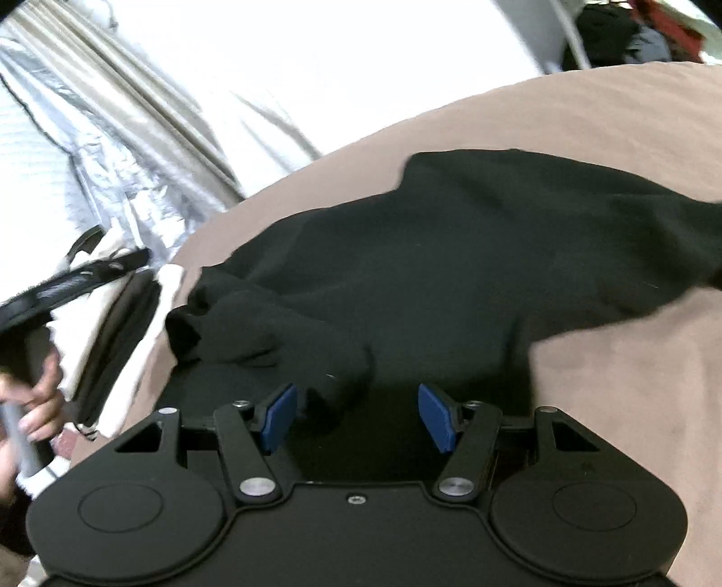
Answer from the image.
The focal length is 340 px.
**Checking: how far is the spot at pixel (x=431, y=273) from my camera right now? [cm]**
around 19.9 cm

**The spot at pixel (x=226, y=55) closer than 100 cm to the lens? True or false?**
true

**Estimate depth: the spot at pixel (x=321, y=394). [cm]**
around 18.0 cm

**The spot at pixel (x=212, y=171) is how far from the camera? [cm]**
around 116.8 cm

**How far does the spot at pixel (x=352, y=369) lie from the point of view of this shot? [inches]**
around 7.1 in

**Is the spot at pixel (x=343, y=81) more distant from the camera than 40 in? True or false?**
false

